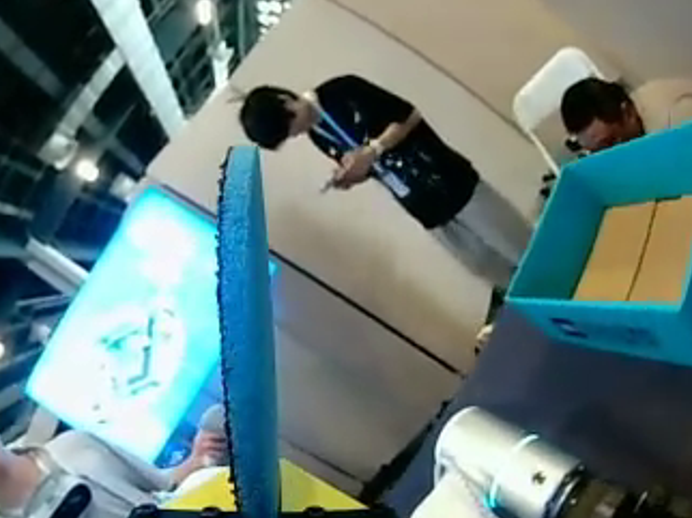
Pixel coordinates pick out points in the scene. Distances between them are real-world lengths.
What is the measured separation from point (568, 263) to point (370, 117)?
1.04 metres

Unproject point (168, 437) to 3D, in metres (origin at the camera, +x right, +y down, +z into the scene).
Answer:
(-0.699, 0.719, 1.619)

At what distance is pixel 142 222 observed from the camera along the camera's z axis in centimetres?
170.2

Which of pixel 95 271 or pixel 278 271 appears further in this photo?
pixel 278 271

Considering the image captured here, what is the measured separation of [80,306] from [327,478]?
151.0cm

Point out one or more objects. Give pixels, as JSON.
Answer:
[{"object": "insole", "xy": [246, 349]}]

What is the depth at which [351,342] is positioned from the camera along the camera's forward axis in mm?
2015

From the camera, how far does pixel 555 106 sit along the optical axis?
1.59 metres

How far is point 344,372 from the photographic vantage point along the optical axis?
6.665 feet

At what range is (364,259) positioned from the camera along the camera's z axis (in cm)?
208.4

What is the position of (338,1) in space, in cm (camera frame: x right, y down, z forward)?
(1.6, -148.2, 231.0)

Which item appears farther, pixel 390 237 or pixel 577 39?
pixel 390 237

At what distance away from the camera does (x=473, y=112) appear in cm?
242.7

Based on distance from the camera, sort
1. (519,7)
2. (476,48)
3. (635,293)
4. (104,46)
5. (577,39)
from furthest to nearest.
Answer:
1. (104,46)
2. (476,48)
3. (519,7)
4. (577,39)
5. (635,293)

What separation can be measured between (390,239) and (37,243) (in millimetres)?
5671

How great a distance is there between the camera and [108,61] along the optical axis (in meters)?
5.13

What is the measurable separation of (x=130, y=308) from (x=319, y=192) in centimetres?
100.3

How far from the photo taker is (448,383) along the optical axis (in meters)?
2.11
